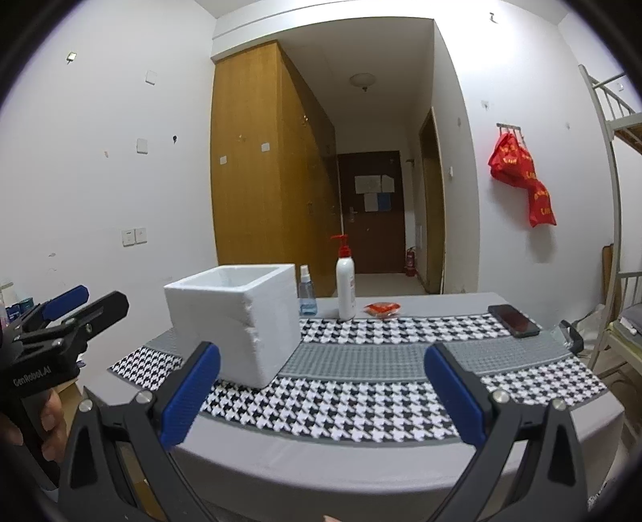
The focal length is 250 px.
Distance of the spot at pixel [238, 162] from the lens, in metres? About 1.61 m
Which one is more in the foreground, the spot at pixel [335, 197] or the spot at pixel [431, 447]? The spot at pixel [431, 447]
Checking: how far is the spot at pixel [431, 447] from the spot at pixel [360, 239], in metres? About 3.99 m
